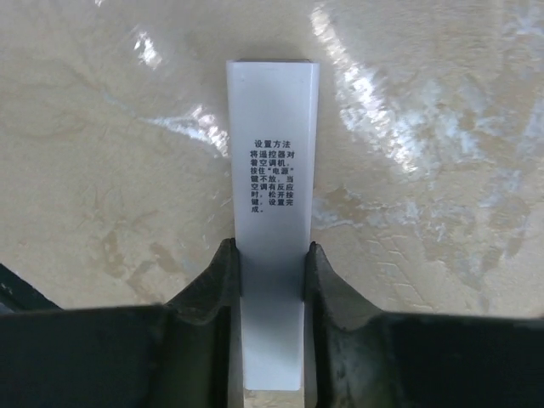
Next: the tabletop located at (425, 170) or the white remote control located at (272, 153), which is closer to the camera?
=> That's the white remote control.
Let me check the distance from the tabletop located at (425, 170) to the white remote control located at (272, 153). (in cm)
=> About 7.5 cm, straight-line.
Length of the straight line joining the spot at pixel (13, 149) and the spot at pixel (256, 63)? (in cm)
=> They're about 11.4 cm apart.
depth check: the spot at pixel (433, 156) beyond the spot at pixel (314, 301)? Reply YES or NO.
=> YES
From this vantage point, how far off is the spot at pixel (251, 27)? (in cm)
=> Looks like 12.2 cm.
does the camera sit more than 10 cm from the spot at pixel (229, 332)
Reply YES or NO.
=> NO
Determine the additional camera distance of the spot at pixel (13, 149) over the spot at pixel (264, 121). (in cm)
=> The spot at pixel (13, 149) sits 3.3 cm further back.
